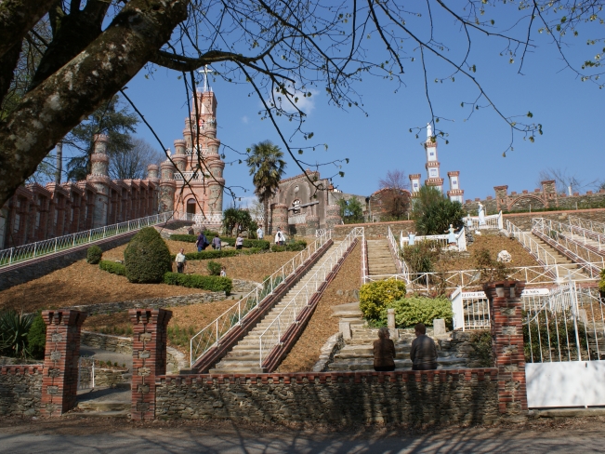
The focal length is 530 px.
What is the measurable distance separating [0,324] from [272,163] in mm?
30379

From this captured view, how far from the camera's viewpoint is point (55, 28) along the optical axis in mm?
4622

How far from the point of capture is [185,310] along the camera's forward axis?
18782 millimetres

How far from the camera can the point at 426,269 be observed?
829 inches

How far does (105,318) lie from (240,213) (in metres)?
20.3

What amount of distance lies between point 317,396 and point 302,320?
7271 millimetres

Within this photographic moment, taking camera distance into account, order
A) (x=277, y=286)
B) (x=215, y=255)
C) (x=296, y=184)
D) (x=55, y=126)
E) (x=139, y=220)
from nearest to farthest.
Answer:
(x=55, y=126) → (x=277, y=286) → (x=215, y=255) → (x=139, y=220) → (x=296, y=184)

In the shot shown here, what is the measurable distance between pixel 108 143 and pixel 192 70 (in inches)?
1690

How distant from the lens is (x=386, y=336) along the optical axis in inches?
375

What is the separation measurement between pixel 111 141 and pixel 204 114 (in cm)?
1404

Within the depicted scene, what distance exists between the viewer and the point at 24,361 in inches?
516

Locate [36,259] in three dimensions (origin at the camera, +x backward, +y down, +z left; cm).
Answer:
(-2528, 150, 1244)

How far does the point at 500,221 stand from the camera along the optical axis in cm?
3104

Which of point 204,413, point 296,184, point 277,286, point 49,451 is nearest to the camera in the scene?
point 49,451

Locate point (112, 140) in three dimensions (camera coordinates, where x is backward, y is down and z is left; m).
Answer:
(-45.71, -7.38, 16.09)

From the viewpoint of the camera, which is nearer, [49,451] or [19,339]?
[49,451]

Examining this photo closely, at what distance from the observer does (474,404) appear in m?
8.50

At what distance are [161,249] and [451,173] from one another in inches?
1498

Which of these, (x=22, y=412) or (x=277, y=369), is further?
(x=277, y=369)

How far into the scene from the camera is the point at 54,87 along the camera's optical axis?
9.60 ft

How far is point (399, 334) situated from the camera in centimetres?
1417

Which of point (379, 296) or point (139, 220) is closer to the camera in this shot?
point (379, 296)

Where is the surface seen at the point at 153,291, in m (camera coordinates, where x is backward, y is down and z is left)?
(-21.82, 2.63, 6.04)
